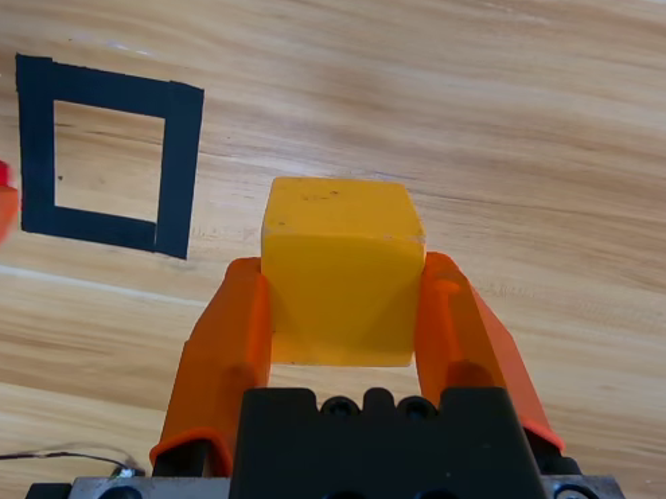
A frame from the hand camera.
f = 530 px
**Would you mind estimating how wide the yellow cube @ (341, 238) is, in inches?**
Just about 1.6 inches.

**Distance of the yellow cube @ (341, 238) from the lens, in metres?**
I'd say 0.128 metres.

